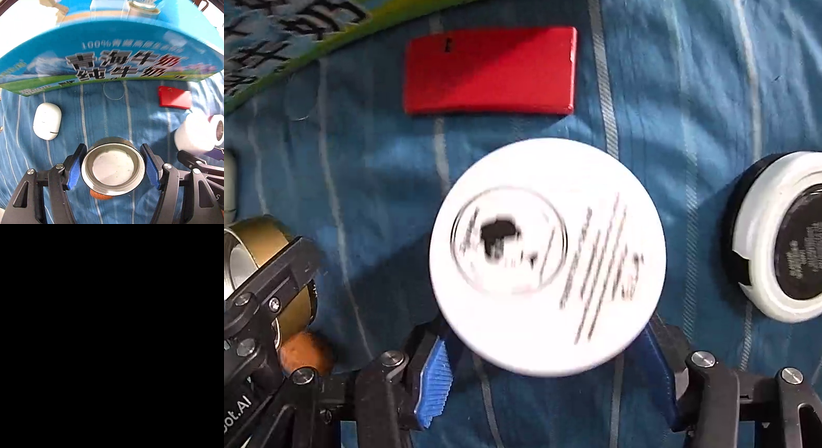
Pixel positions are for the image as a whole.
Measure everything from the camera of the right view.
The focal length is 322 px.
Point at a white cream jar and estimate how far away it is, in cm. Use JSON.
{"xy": [549, 254], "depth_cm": 7.8}
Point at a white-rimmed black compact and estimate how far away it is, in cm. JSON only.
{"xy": [804, 242], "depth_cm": 10.5}
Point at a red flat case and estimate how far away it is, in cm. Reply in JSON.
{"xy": [491, 70], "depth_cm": 12.3}
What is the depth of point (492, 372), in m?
0.157
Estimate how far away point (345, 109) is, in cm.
13.9
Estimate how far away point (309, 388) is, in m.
0.059
